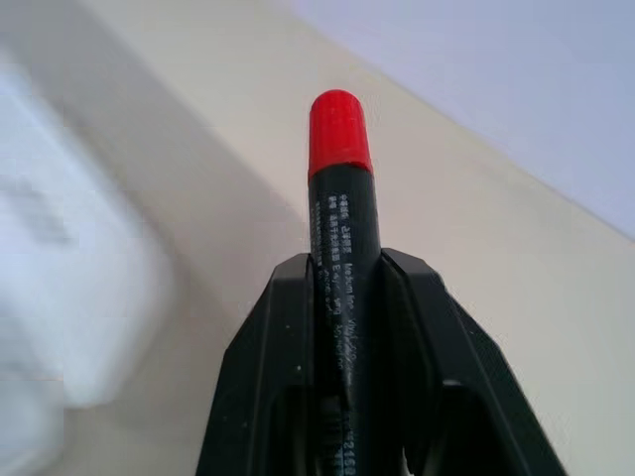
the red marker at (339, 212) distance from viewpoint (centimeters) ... 8.6
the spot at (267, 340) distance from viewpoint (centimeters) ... 6.2
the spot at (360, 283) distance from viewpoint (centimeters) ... 7.9
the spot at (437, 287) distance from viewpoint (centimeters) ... 6.9
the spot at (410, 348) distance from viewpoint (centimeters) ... 6.3
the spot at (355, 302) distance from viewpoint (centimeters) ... 7.6
